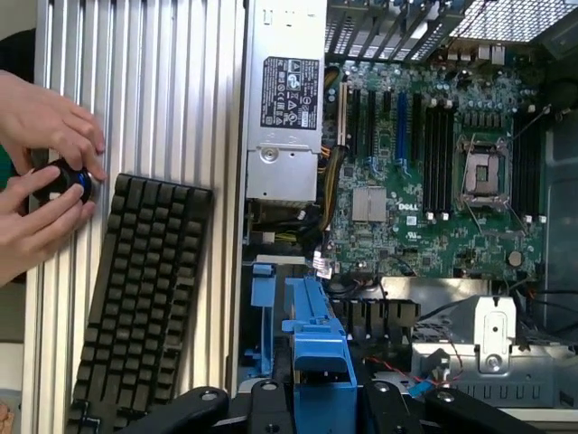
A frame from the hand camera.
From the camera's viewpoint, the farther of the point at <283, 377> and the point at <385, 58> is the point at <385, 58>.
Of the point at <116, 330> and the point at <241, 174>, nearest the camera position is the point at <241, 174>.
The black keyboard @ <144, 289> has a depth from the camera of 44.5 cm.
